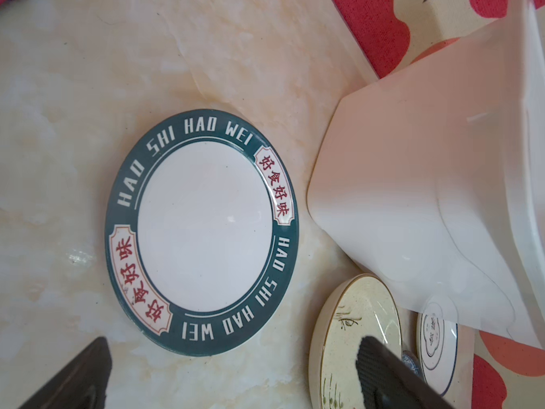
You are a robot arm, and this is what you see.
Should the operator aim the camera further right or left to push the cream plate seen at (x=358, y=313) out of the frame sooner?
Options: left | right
left
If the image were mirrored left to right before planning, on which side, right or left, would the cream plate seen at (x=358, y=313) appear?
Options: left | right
left
